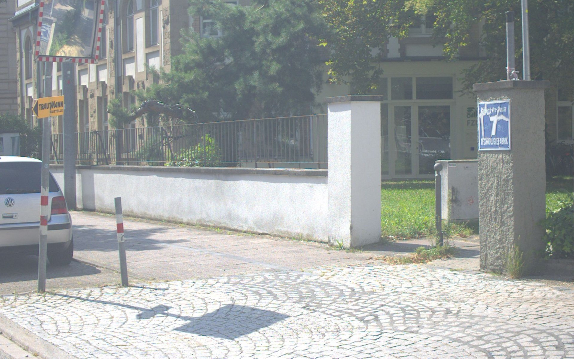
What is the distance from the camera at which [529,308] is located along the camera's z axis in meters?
8.68

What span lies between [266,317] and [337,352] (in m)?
1.47

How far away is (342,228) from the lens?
43.2 ft

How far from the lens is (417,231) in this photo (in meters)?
13.9

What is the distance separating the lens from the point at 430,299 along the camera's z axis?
9358 mm

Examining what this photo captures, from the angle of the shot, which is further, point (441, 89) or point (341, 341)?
point (441, 89)

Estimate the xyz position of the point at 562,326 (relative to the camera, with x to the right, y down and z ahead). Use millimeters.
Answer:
(2147, 1160, 7928)

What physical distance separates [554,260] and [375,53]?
688 inches

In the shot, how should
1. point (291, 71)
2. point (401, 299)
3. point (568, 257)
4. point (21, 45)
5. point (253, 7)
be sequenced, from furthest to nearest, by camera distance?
1. point (21, 45)
2. point (253, 7)
3. point (291, 71)
4. point (568, 257)
5. point (401, 299)

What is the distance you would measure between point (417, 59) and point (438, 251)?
2289 cm

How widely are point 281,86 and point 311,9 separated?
9.14ft

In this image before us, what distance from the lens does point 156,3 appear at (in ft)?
119

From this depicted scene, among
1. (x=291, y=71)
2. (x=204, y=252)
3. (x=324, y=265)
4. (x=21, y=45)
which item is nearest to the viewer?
(x=324, y=265)

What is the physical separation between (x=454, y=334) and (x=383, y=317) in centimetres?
86

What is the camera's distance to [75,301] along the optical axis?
33.2 ft

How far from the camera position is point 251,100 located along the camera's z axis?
1064 inches

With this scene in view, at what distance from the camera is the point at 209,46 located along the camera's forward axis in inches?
1095

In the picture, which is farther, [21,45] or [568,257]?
[21,45]

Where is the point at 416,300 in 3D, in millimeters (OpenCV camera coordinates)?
(1183, 1117, 9262)

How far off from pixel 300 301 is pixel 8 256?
14.2 ft

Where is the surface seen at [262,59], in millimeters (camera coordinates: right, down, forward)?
(-612, -3070, 27348)

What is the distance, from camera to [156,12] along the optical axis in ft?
118

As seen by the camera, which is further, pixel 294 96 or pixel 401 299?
pixel 294 96
